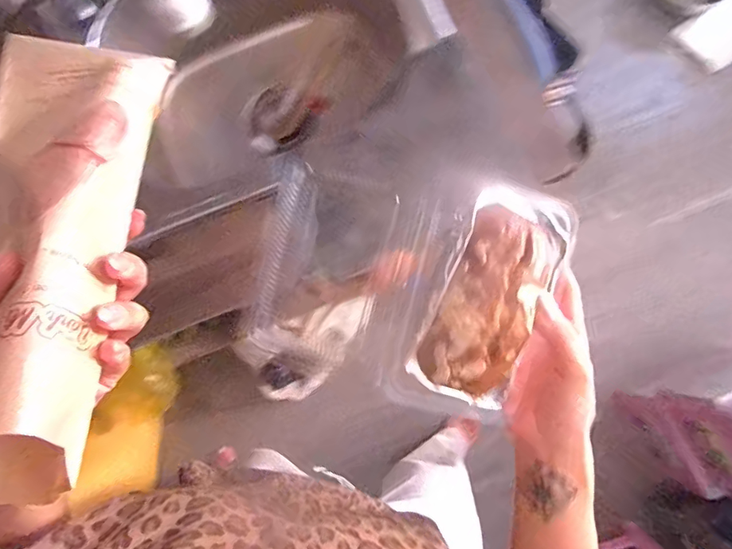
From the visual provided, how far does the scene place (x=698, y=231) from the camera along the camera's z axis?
1.260 meters

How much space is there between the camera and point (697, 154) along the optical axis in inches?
49.47

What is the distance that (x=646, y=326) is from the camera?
1.345 m

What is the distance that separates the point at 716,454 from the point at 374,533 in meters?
0.970

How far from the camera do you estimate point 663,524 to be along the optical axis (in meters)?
1.049

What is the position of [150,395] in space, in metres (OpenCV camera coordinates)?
(-0.489, 0.273, 1.050)

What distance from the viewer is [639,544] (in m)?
1.061

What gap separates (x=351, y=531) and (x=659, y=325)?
1.330m

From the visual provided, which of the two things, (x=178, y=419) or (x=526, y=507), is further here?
(x=178, y=419)

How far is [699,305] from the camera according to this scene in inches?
50.61

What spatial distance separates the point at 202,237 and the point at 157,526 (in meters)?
0.343

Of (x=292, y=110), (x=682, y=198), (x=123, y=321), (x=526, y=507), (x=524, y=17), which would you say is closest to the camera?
(x=123, y=321)

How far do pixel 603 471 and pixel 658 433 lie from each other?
210 millimetres

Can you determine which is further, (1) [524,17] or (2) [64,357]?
(1) [524,17]

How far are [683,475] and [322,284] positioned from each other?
898mm

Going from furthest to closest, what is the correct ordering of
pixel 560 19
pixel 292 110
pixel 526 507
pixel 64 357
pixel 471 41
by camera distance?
pixel 560 19, pixel 292 110, pixel 471 41, pixel 526 507, pixel 64 357

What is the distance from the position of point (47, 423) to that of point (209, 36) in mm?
647

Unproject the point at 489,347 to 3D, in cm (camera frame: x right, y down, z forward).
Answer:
(7.5, 4.5, 29.2)

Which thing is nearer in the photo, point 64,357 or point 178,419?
point 64,357

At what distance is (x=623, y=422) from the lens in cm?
118.7

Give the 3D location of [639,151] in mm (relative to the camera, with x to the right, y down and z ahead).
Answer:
(706, -318, 1245)

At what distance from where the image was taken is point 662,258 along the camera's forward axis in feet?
4.284

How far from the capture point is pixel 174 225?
0.544m
